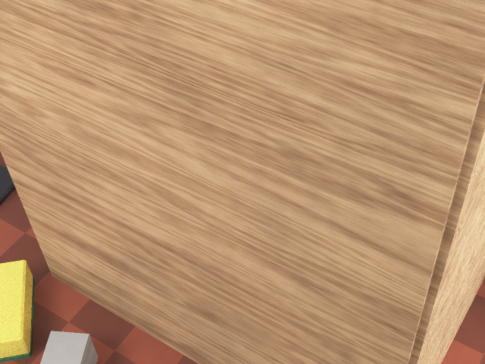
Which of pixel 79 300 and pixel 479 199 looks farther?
pixel 79 300

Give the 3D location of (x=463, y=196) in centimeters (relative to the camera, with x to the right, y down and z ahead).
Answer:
(9.8, 0.6, 31.5)

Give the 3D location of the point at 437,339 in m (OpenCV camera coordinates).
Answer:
(0.134, 0.108, 0.485)

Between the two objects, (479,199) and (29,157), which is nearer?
(479,199)

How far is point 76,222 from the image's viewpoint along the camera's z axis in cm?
57.1

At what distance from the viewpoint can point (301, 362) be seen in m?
0.506

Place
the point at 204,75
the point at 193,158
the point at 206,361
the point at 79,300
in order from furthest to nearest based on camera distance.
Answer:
the point at 79,300
the point at 206,361
the point at 193,158
the point at 204,75

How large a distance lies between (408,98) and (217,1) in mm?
96

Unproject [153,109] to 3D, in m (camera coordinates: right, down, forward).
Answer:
(-0.051, -0.041, 0.403)

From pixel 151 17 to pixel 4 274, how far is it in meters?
0.387

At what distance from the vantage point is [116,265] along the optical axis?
583 millimetres

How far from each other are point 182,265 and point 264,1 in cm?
25.8

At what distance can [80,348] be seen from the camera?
591 mm

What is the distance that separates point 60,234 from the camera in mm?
608

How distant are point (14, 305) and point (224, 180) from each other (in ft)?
1.028

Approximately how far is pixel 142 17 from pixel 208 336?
0.984ft

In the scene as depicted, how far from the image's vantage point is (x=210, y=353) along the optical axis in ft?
1.938

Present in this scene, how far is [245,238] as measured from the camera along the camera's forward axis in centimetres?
43.8

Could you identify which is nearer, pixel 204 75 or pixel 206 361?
pixel 204 75

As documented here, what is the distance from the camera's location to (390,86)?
0.960ft

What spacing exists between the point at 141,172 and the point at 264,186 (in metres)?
0.104

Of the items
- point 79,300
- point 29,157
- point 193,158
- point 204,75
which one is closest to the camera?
point 204,75

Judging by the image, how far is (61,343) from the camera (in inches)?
23.42
